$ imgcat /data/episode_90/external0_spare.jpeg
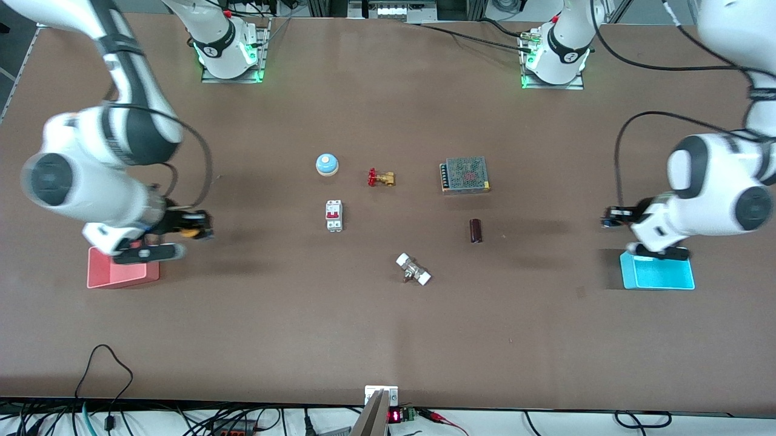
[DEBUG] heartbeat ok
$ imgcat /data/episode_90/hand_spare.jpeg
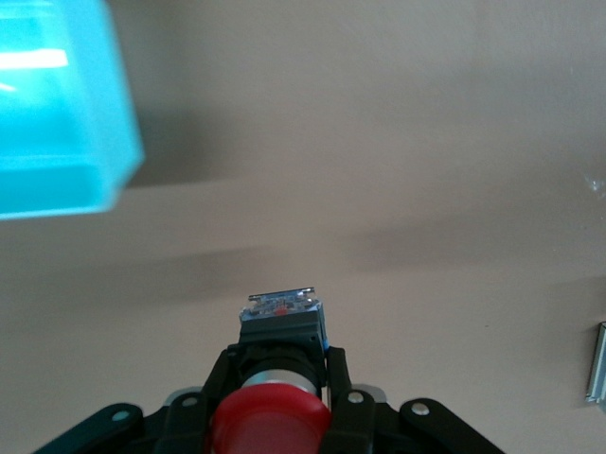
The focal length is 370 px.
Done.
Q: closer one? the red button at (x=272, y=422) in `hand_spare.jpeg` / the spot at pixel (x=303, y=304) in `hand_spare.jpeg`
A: red button at (x=272, y=422) in `hand_spare.jpeg`
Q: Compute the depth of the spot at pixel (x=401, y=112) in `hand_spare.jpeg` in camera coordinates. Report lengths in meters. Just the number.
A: 0.236
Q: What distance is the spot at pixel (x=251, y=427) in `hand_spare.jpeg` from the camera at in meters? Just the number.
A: 0.106
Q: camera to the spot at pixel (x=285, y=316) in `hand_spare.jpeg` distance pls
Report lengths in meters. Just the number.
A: 0.157
